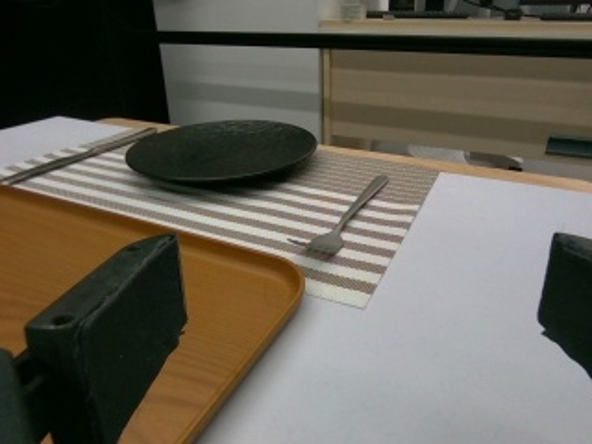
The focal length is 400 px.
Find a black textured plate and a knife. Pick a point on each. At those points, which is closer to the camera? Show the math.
Black textured plate: pixel (228, 150), depth ≈ 48.0 cm
Knife: pixel (21, 176), depth ≈ 42.8 cm
Comparison: 42.8 < 48.0
Closer: knife
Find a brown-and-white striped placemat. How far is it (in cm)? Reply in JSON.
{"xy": [272, 209], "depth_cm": 35.8}
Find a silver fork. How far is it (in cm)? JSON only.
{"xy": [326, 245], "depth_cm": 30.4}
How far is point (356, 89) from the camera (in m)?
1.49
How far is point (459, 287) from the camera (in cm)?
26.0
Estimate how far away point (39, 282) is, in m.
0.26
